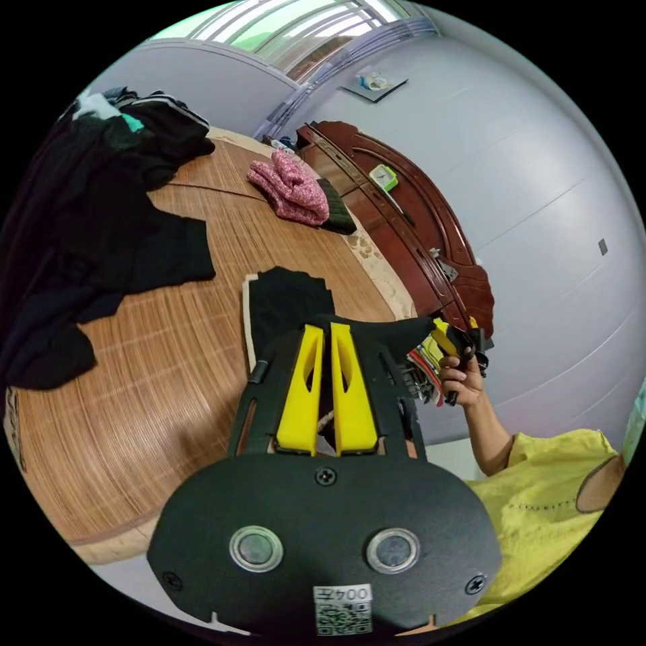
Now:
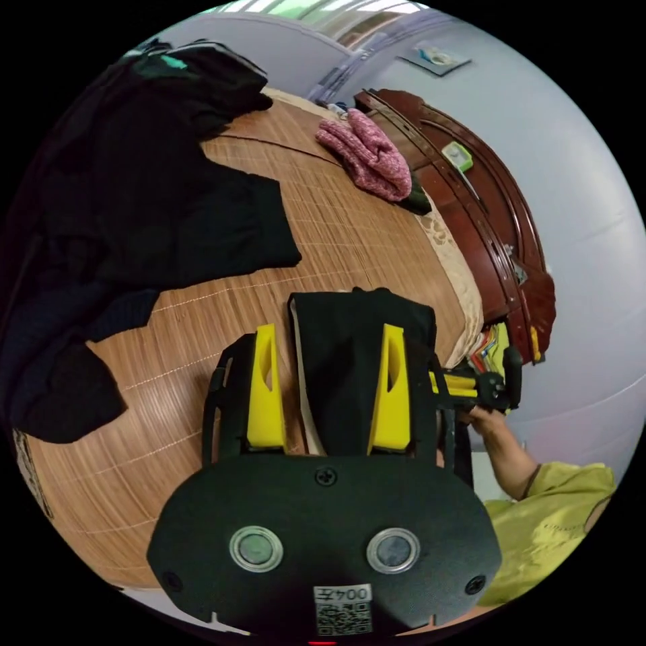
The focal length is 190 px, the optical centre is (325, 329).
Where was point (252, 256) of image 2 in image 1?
[181, 274]
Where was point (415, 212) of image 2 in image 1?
[341, 233]
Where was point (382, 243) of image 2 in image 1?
[296, 261]
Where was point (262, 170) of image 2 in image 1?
[195, 212]
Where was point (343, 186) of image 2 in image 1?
[264, 217]
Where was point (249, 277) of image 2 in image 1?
[179, 287]
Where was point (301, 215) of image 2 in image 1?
[221, 244]
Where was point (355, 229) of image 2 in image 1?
[269, 251]
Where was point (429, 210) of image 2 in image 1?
[354, 229]
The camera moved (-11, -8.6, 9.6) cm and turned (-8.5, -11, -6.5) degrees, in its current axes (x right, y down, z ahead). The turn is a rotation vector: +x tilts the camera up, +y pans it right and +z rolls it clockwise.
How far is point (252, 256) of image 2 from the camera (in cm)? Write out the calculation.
Match in image 1: (181, 274)
Lens distortion: too large to triangulate
Estimated depth ≈ 23.6 cm
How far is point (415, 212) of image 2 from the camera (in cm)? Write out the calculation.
Match in image 1: (341, 233)
Lens distortion: too large to triangulate
Estimated depth ≈ 79.6 cm
